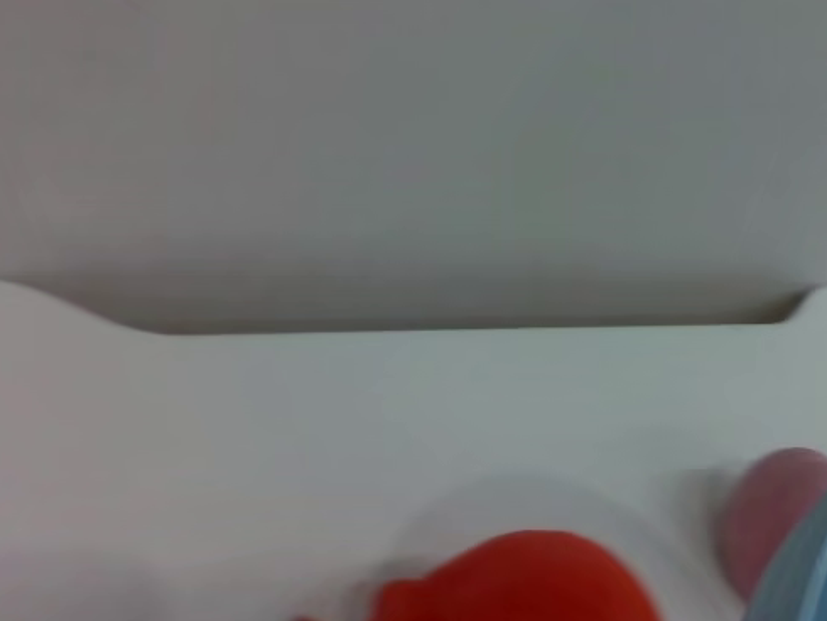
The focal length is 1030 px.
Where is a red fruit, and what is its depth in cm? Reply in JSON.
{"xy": [785, 483], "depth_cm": 36.9}
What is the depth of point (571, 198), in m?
0.392
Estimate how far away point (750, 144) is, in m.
0.403
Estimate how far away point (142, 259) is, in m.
0.339
